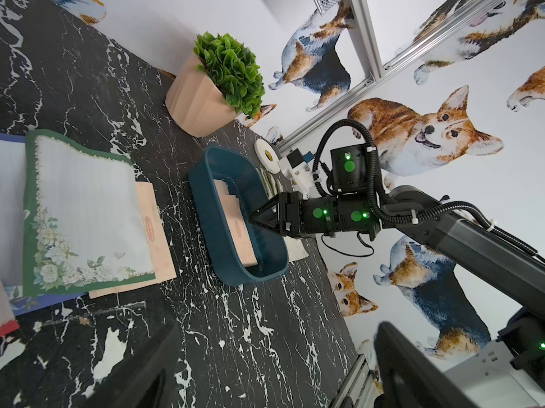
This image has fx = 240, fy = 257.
the spot at (297, 101) z-depth:
79.6 cm
real distance the spot at (513, 41) to the spot at (483, 190):
39.1 cm
estimated depth of the spot at (13, 342):
19.7 cm
the spot at (483, 190) depth (from camera):
62.7 cm
range to the spot at (325, 19):
57.8 cm
depth gap the spot at (380, 266) vs the spot at (142, 120):
32.8 cm
